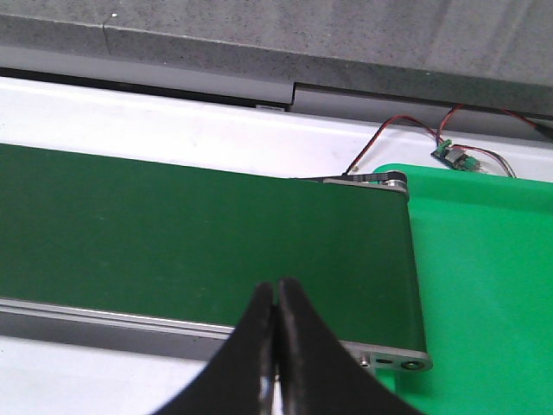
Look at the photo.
[request] Judging from the image, how far is pixel (470,84) from pixel (315,359) in meters? Just the number.
[reply] 0.492
[request] Judging from the image, how far is pixel (375,118) from pixel (58,165) in meters? Just the number.
[reply] 0.380
[request] Judging from the image, how far is pixel (19,341) from pixel (392,29) in meters? Just the number.
[reply] 0.517
[request] How far away from the viewer does pixel (58,165) sit in meters? Just the number.
[reply] 0.379
[request] Depth check: which is nearer the camera, pixel (399,395) or pixel (315,359)?
[reply] pixel (315,359)
[request] Depth to pixel (375,118), please. Report lengths in meters. Just the number.
[reply] 0.562
[request] the depth at pixel (392,29) in meters? Just the number.
[reply] 0.536
